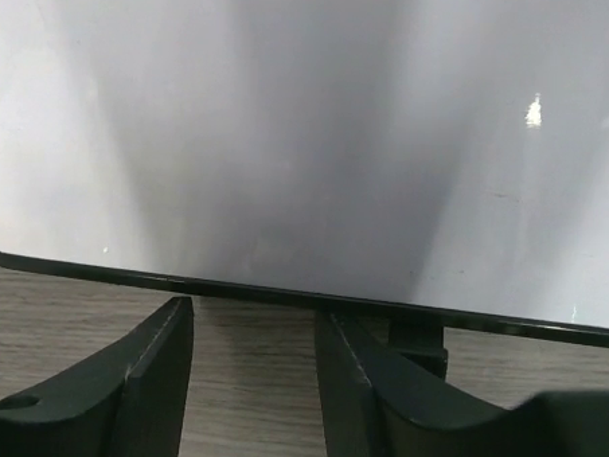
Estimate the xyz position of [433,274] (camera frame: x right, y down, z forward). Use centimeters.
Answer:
(3.0, 1.1, 12.6)

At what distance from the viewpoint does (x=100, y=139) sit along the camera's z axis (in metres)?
0.118

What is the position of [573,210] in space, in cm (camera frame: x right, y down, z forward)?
(5.7, -0.4, 11.6)

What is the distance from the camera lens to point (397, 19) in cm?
9.8

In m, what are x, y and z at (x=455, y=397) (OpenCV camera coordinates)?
(0.022, 0.025, 0.080)

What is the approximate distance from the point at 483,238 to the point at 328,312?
40 mm

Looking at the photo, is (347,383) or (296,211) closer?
(347,383)

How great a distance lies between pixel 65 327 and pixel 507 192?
5.29 inches

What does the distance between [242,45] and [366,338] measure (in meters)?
0.064

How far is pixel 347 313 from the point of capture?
137 mm

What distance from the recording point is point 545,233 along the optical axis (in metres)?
0.119

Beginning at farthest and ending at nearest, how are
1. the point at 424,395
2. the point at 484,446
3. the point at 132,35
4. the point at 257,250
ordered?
1. the point at 257,250
2. the point at 132,35
3. the point at 424,395
4. the point at 484,446

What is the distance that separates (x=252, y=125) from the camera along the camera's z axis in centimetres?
11.2

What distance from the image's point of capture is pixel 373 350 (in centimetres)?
10.3

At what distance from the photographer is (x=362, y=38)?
3.95 inches

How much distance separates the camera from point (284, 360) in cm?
15.4

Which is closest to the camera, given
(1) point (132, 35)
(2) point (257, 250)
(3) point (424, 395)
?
(3) point (424, 395)

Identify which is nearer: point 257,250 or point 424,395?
point 424,395

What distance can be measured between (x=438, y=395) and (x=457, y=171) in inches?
1.98

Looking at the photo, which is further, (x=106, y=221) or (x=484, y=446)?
(x=106, y=221)

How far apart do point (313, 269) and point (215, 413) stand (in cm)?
6.2

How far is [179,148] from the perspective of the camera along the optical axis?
117 millimetres
